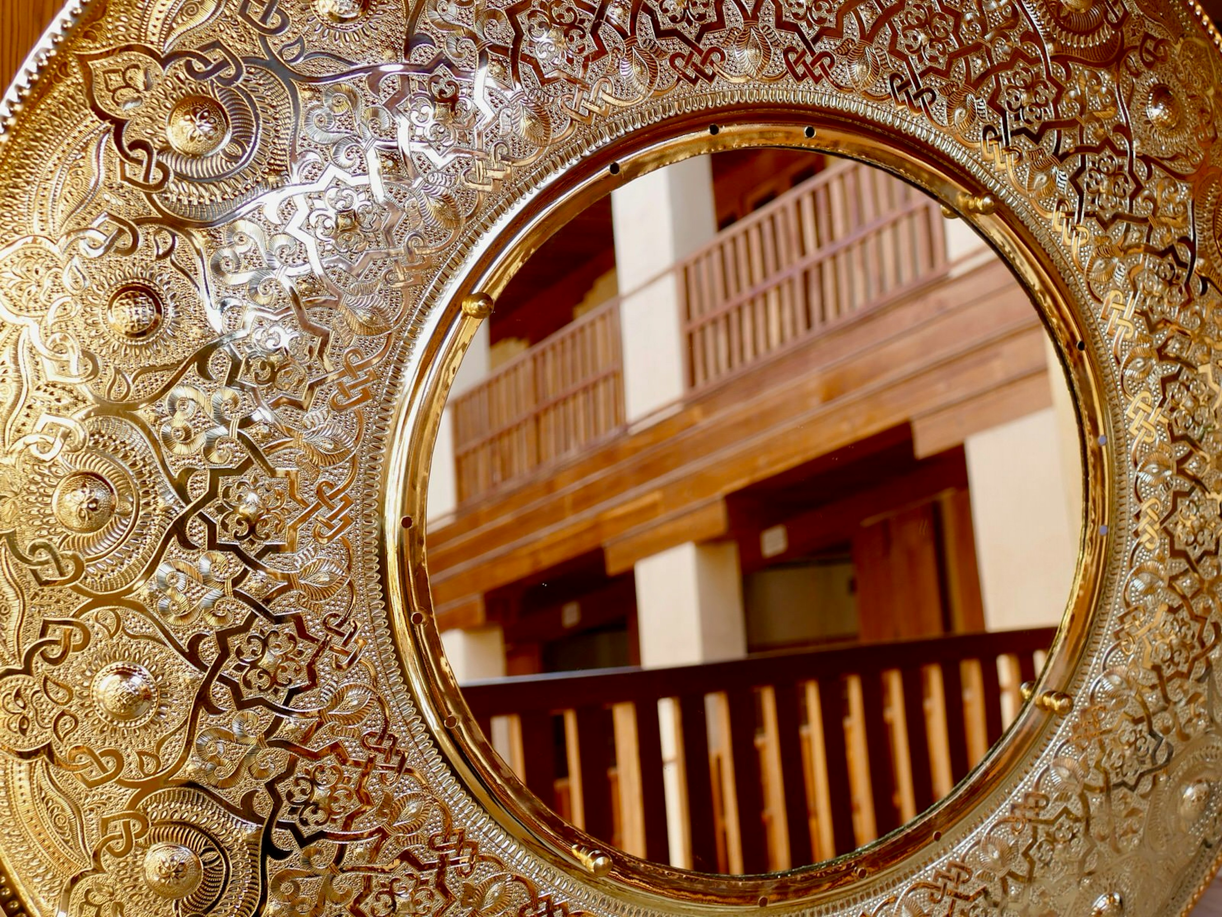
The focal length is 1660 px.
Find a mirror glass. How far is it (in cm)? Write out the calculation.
Position in the image: (755, 511)
Opposite edges: (672, 863), (833, 159)
Apparent span = sqrt((833 - 672)^2 + (863 - 159)^2) = 722 px
True span ≈ 36.2 cm
Depth = focal length * true span / apparent span = 1660 * 36.2 / 722 = 83.2 cm
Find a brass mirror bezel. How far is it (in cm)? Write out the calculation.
Position in the image: (420, 451)
Opposite edges: (659, 898), (799, 115)
Apparent span = sqrt((799 - 659)^2 + (898 - 115)^2) = 795 px
True span ≈ 38.2 cm
Depth = focal length * true span / apparent span = 1660 * 38.2 / 795 = 79.8 cm
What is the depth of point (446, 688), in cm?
74.8
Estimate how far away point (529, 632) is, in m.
0.774
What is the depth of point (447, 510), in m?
0.758
